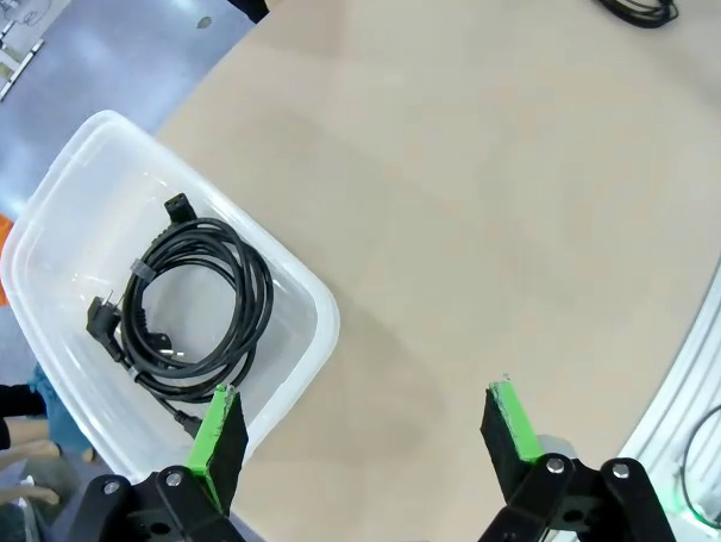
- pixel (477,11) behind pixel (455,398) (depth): 3.4 inches.
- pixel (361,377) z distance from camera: 14.4 inches.
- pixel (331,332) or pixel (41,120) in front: Pixel (331,332).
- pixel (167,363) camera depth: 13.4 inches.
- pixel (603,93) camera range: 15.2 inches.
